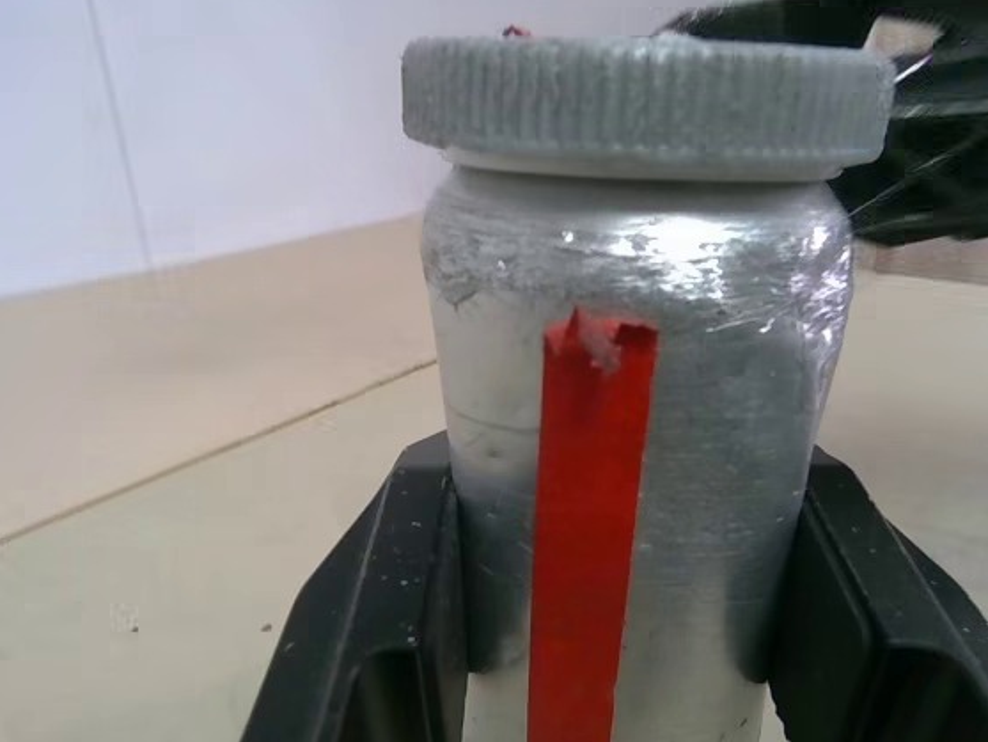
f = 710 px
the lid distance from lens:
5.5 cm.
gripper opening for the lid:
1.1 cm.
depth at the red strip:
6.2 cm.
the lid length estimate:
4.4 cm.
